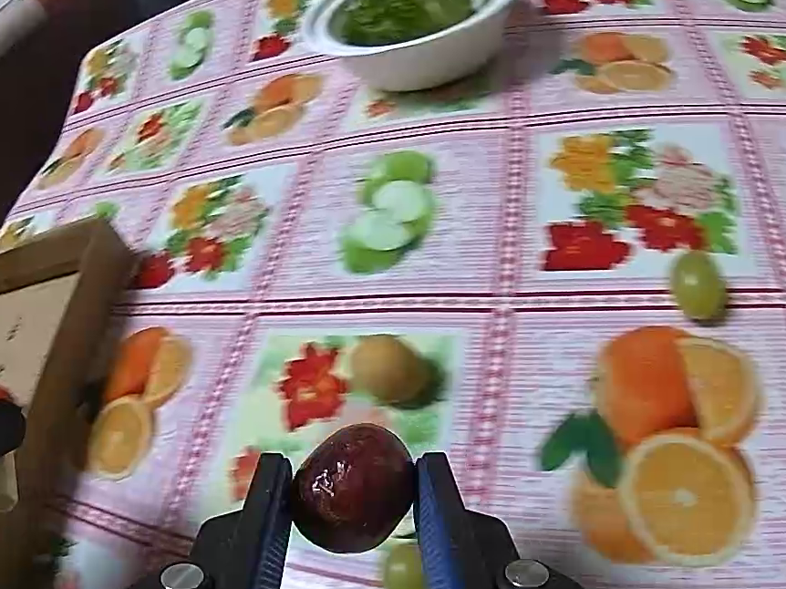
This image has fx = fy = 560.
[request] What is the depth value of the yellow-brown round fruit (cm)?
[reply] around 20.1 centimeters
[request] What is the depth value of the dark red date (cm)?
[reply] around 10.9 centimeters
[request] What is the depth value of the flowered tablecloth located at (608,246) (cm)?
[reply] around 21.8 centimeters
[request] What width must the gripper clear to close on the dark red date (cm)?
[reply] around 2.9 centimeters
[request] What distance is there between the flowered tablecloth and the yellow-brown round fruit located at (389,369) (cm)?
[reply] around 10.9 centimeters
